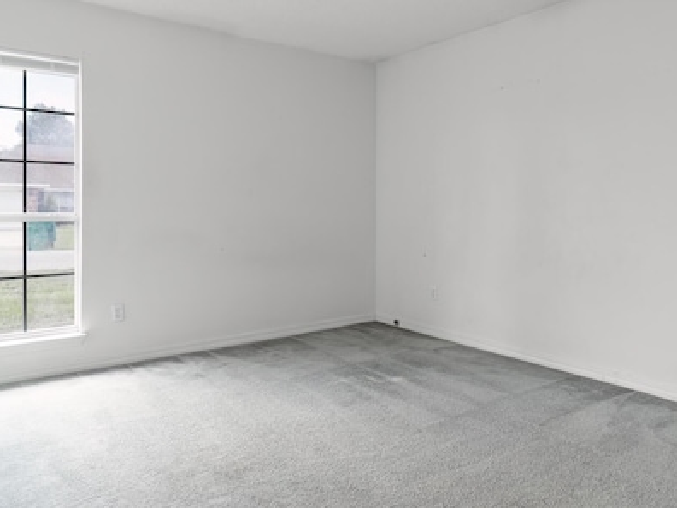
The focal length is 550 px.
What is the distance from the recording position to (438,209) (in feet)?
15.4

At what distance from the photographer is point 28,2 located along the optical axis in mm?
3545

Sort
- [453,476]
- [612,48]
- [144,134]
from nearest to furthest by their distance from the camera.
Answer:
1. [453,476]
2. [612,48]
3. [144,134]

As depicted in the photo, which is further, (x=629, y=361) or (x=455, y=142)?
(x=455, y=142)

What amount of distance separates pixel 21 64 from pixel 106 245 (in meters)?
1.29

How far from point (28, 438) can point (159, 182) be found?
77.2 inches

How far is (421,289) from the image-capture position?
16.2ft

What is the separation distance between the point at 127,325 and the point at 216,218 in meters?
1.03

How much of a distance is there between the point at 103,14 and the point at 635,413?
4210 mm

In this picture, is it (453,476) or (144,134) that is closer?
(453,476)

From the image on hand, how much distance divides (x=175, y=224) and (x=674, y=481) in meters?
3.48

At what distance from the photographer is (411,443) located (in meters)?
2.68

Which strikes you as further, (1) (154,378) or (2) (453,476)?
(1) (154,378)

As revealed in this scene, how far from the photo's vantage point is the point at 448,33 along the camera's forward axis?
4.32 meters

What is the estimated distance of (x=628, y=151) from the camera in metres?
3.33

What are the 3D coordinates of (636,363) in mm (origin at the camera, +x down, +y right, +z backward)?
(675, 1855, -3364)

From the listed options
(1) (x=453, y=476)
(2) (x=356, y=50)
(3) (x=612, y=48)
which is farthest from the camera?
(2) (x=356, y=50)

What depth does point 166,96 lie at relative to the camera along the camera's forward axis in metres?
4.11

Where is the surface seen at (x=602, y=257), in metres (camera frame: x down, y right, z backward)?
(0.02, 1.73, -3.51)

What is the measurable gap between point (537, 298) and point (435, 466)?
1.90m

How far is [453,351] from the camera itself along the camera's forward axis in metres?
4.29

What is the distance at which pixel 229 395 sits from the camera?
3385 mm

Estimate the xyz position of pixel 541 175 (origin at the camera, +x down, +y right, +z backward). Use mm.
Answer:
(-568, 1460, -3858)
